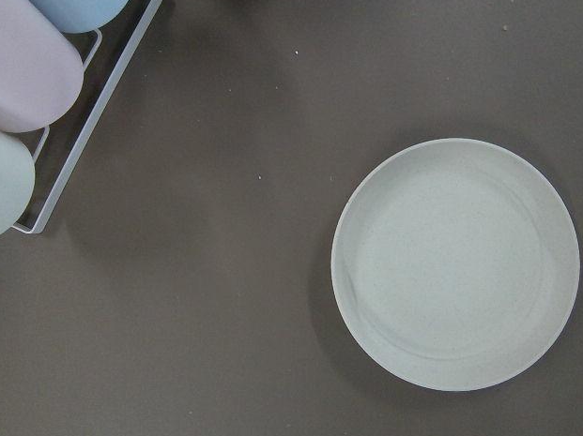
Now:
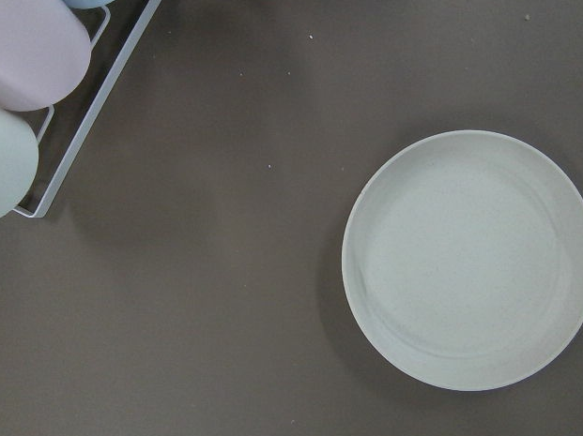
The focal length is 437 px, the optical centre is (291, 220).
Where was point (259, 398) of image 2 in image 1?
[255, 403]
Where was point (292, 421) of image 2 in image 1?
[287, 425]
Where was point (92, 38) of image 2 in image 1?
[84, 61]
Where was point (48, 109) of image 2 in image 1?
[43, 129]
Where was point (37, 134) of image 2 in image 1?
[33, 153]
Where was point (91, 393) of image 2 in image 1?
[91, 402]
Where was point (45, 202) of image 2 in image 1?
[42, 218]
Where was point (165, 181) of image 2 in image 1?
[159, 194]
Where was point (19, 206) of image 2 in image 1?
[17, 223]
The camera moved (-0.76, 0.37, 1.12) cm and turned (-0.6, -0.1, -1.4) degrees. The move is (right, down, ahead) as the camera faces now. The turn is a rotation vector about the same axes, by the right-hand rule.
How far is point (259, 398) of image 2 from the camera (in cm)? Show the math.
In image 1: (255, 403)
Lens distortion: small
Corrected for the turn = (255, 403) rotated by (0.6, 0.1, 1.4) degrees = (252, 397)
Shift in x = 252 - 259 = -7 px, too small to triangulate
Depth ≈ 35.6 cm
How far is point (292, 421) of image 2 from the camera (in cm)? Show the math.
In image 1: (287, 425)
Lens distortion: small
Corrected for the turn = (287, 425) rotated by (0.6, 0.1, 1.4) degrees = (283, 419)
Shift in x = 283 - 292 = -9 px, too small to triangulate
Depth ≈ 35.7 cm
